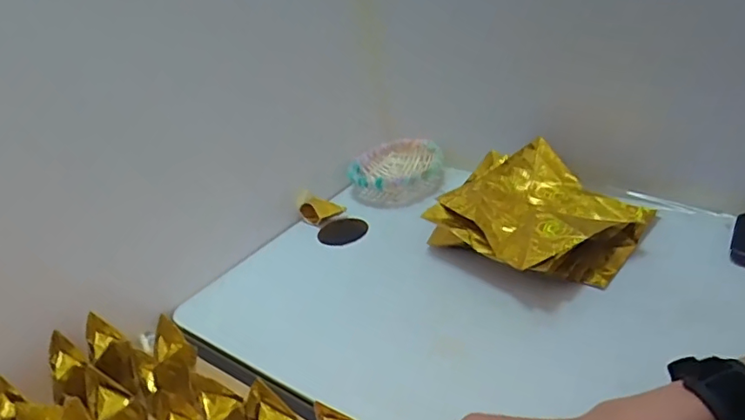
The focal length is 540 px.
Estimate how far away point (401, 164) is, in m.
0.683
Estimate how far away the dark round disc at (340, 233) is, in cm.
62.6
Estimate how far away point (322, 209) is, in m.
0.633
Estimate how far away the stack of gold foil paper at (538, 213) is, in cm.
52.5
